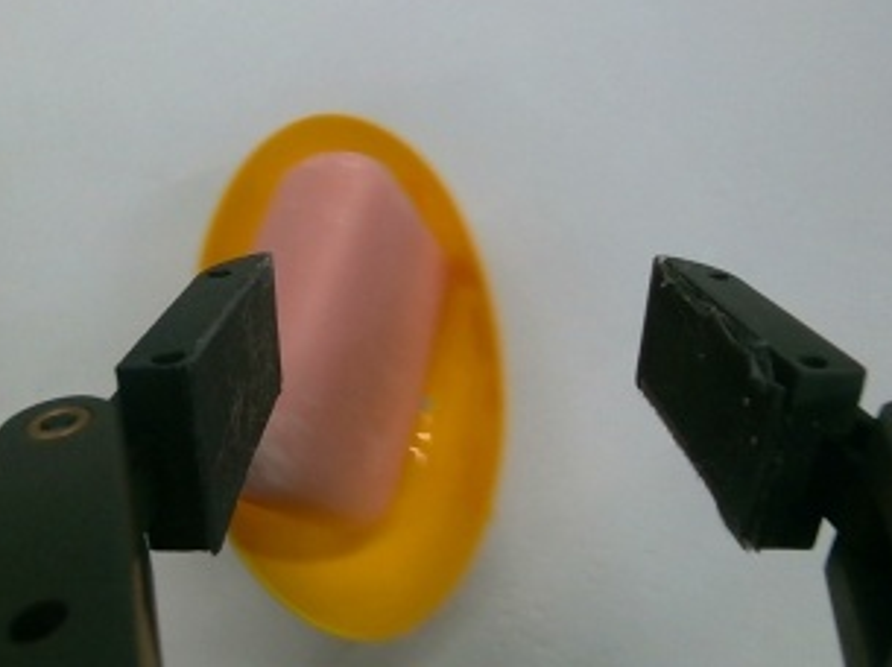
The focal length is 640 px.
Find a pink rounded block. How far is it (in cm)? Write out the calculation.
Position in the image: (349, 332)
Endpoints: (338, 509), (355, 152)
Size in the image = √((355 - 338)² + (509 - 152)²) = 357 px
True size ≈ 8.2 cm
Depth = focal length · true size / size in the image = 640 · 8.2 / 357 = 14.7 cm
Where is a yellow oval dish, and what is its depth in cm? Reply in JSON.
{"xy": [466, 405], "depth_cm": 16.8}
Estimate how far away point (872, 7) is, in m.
0.275
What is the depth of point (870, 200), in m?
0.237
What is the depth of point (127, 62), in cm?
24.3
